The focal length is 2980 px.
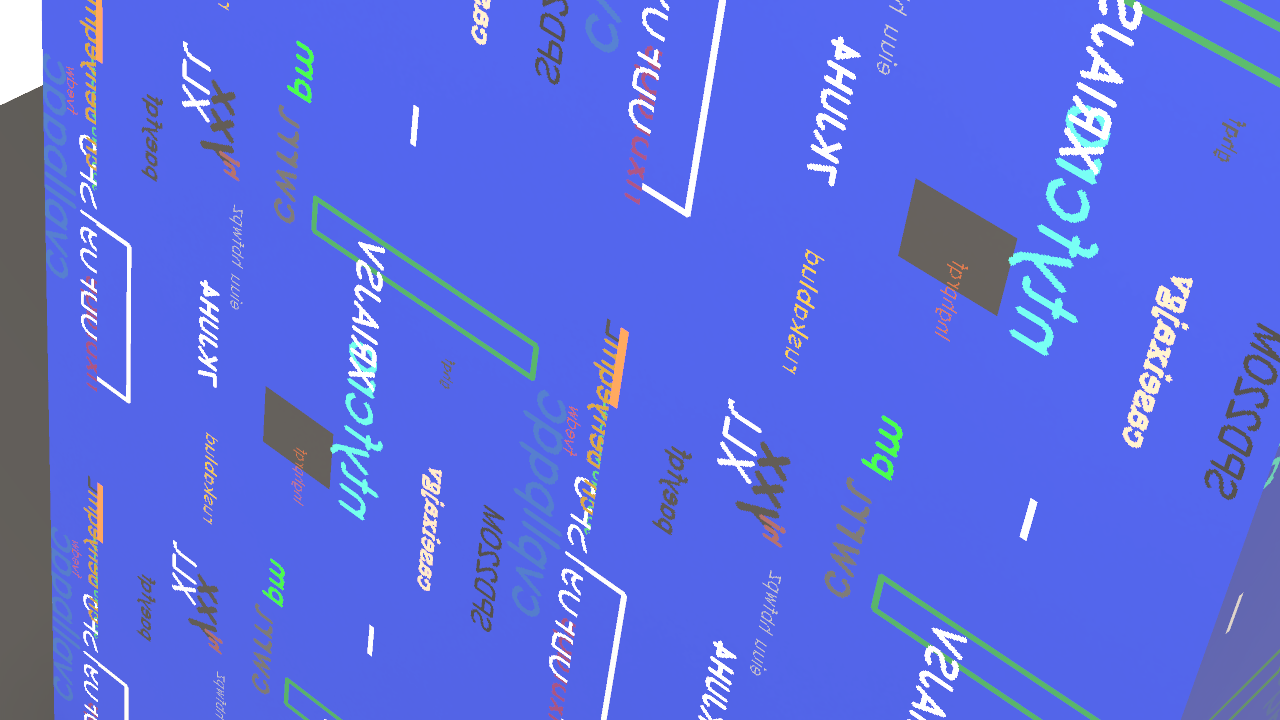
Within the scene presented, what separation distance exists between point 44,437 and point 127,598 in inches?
5.05

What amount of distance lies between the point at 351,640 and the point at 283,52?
95 millimetres

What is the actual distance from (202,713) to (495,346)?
0.394 ft

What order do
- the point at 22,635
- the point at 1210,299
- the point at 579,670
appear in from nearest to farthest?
1. the point at 1210,299
2. the point at 579,670
3. the point at 22,635

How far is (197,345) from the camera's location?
1.366 ft

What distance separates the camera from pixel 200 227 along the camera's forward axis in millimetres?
402

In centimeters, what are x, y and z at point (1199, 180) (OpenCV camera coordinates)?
(5.4, -1.7, 28.5)

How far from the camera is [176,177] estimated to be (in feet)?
1.31

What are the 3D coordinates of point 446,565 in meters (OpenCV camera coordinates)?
(-0.026, 0.028, 0.401)

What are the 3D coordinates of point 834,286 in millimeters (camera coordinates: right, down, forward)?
(21, -8, 326)

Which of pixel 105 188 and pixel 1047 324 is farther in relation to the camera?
pixel 105 188

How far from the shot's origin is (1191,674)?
0.32m

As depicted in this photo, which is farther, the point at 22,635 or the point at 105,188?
the point at 22,635

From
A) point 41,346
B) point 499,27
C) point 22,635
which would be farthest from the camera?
point 41,346

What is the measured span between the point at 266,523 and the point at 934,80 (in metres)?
0.16

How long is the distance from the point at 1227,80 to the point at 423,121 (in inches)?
4.54

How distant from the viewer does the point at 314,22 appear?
0.36m

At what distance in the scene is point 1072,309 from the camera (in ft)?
1.00

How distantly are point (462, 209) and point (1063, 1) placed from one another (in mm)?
100

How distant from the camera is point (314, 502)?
0.41 m

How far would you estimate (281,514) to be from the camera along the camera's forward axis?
0.42 meters

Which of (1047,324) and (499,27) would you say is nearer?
(1047,324)

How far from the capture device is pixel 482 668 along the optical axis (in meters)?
0.41
